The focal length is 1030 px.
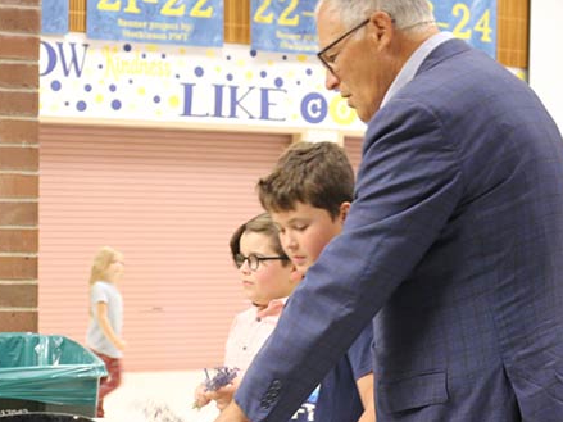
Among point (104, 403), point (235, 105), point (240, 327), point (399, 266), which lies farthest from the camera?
point (235, 105)

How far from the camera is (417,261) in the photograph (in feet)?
5.48

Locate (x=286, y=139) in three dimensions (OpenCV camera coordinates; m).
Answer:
(0.04, -0.64, 9.40)

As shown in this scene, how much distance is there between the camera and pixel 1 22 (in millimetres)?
3502

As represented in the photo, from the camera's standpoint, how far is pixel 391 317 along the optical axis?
1759 millimetres

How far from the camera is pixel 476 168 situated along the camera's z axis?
1672 millimetres

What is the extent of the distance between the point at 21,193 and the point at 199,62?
5.30m

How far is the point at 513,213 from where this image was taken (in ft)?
5.49

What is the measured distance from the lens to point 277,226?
231cm

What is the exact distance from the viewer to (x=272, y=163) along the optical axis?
30.5 feet

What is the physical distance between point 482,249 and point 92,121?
705cm

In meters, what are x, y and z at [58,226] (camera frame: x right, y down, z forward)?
(-1.90, 0.13, 8.64)

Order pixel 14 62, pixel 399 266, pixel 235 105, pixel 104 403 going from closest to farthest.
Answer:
pixel 399 266, pixel 14 62, pixel 104 403, pixel 235 105

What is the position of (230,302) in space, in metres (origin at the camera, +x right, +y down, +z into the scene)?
(-0.47, 0.83, 9.29)

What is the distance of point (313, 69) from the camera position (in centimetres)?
909

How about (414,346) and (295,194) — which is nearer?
(414,346)

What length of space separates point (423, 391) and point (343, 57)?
0.67 m

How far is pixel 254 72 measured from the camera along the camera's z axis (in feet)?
29.1

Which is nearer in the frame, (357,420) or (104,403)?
(357,420)

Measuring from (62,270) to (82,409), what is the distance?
19.5 feet

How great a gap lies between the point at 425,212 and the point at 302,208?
19.7 inches

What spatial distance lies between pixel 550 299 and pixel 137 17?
7.08m

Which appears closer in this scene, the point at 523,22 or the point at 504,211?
the point at 504,211
